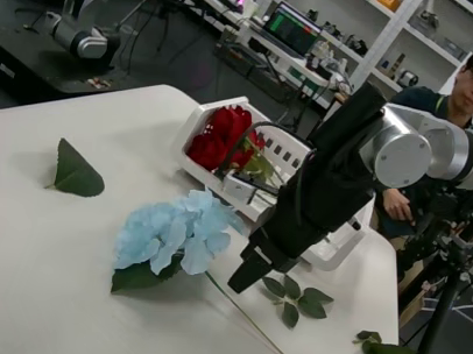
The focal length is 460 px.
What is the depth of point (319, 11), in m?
5.789
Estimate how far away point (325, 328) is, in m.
0.699
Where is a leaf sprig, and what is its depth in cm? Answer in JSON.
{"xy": [294, 302], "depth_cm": 70.7}
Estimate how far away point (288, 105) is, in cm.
487.8
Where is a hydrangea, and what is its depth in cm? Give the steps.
Location: (197, 227)
Edge pixels: (120, 232), (225, 232)
Span in pixels = 225 - 120 = 105 px
Real span ≈ 13.1 cm
Depth = focal length × real span / span in pixels = 460 × 13.1 / 105 = 57.4 cm
